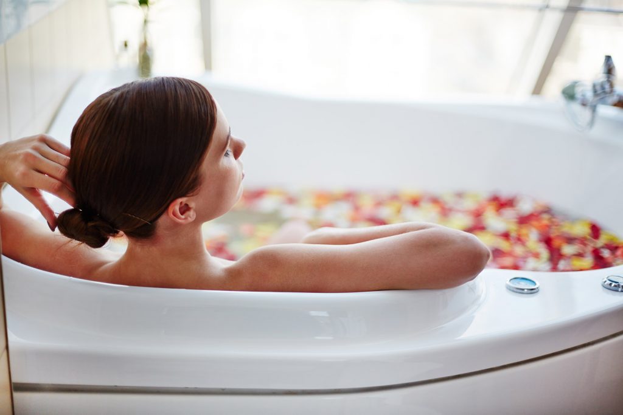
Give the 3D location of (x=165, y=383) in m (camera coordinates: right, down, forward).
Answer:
(-0.22, 0.27, 0.96)

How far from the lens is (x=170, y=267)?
1.06 metres

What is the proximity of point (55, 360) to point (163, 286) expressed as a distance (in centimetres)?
20

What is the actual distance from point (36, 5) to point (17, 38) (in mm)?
191

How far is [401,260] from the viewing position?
41.2 inches

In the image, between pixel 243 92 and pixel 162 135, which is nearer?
pixel 162 135

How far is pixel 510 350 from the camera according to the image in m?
1.01

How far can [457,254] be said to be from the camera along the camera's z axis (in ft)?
3.43

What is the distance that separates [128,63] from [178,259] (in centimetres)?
140

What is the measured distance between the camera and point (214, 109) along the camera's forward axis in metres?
1.00

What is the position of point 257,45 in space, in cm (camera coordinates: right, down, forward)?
(-38, -114, 446)

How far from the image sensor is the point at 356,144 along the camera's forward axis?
2.25m

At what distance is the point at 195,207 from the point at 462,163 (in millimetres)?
1471

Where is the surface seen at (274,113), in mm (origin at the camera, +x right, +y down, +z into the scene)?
(-128, -329, 2207)

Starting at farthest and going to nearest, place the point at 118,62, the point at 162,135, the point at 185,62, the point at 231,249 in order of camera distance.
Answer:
the point at 185,62 → the point at 118,62 → the point at 231,249 → the point at 162,135

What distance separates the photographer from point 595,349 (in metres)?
1.07

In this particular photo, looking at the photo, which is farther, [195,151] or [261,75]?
[261,75]

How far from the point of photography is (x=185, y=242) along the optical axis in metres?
1.06

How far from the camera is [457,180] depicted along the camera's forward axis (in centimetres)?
229

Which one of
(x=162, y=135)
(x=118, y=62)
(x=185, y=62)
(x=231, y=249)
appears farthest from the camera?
(x=185, y=62)

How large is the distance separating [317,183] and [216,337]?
4.51ft

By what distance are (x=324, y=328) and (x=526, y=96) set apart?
2582mm

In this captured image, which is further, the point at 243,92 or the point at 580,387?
the point at 243,92
